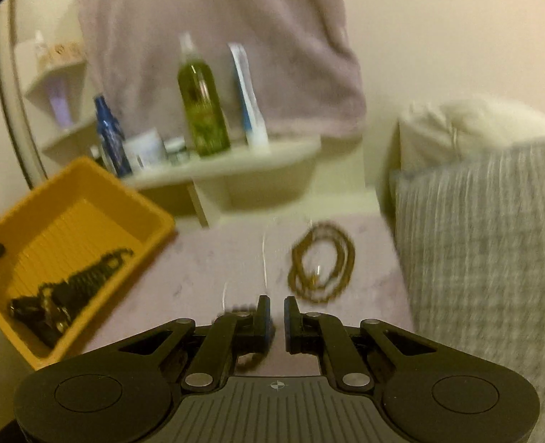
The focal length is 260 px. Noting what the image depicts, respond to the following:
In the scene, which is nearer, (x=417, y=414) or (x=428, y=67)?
(x=417, y=414)

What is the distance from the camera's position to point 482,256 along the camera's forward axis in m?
0.139

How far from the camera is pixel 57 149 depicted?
0.405 metres

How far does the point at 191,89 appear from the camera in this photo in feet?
1.020

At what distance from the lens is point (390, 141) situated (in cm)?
37.0

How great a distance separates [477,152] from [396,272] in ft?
0.506

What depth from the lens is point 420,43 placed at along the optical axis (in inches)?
11.02

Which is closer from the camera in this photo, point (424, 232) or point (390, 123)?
point (424, 232)

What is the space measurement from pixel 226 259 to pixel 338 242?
0.130 meters

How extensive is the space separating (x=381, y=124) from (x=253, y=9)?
9.69 inches

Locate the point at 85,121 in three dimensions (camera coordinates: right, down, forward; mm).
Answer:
(-338, -186, 373)

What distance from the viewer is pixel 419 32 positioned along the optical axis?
27.0 cm

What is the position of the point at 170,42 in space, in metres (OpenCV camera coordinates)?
(-0.151, -0.267, 0.311)

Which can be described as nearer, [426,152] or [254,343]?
[254,343]

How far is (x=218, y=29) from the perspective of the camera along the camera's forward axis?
11.58 inches

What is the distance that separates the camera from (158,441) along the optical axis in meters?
0.033

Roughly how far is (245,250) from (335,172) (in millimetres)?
181

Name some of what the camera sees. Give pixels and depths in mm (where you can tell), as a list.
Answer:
- grey checked cushion (485, 241): 141 mm
- tray (144, 208): 356 mm
- towel (224, 255): 314 mm
- small bracelet (247, 361)
- coiled brown strand (322, 266)
